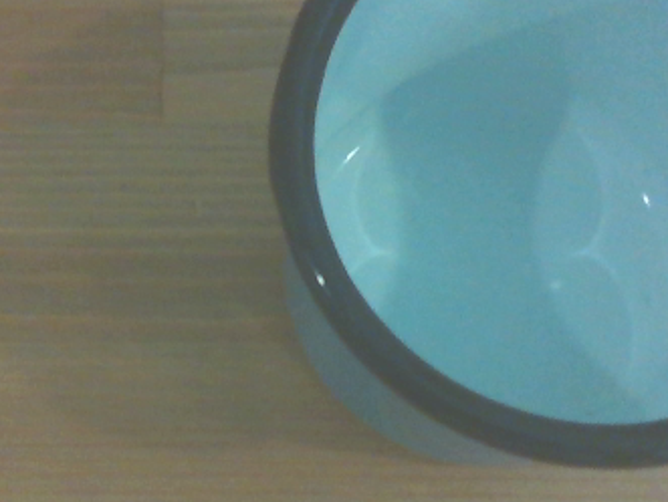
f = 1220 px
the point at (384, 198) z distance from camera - 25.4 centimetres
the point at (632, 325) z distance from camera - 25.0 centimetres
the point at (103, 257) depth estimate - 24.7 centimetres
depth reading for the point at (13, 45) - 25.6 centimetres
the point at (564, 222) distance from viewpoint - 25.5 centimetres
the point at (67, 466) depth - 23.6 centimetres
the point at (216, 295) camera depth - 24.7 centimetres
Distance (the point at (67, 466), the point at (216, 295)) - 4.6 centimetres
